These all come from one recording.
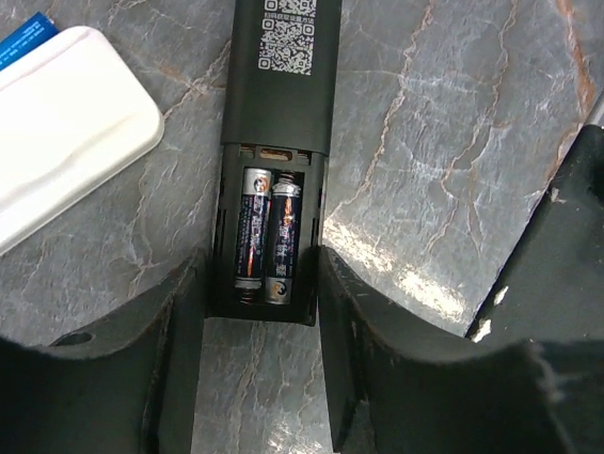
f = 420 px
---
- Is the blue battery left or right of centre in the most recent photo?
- left
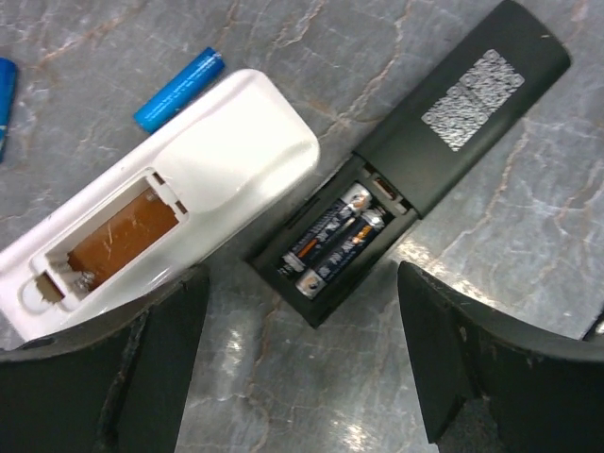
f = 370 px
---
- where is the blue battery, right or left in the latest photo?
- left
